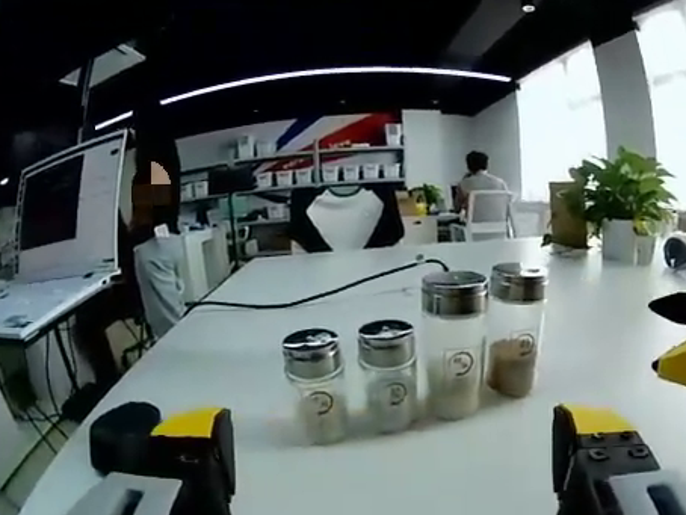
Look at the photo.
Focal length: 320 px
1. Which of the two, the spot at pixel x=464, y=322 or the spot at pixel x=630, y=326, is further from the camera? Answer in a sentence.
I'd go with the spot at pixel x=630, y=326.
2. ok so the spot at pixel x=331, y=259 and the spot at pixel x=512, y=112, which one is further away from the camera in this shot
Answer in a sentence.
The spot at pixel x=512, y=112 is the farther one.
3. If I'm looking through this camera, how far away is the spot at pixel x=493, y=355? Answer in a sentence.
The camera is 25.6 cm from the spot at pixel x=493, y=355.
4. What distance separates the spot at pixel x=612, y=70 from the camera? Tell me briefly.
Looks like 172.5 cm.
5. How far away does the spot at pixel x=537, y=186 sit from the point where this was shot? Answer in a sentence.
It's 348.8 cm away.
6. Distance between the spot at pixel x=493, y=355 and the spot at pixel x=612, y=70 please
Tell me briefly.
Somewhere around 326.2 cm.
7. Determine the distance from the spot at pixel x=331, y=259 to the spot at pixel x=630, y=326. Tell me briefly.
Somewhere around 88.9 cm.
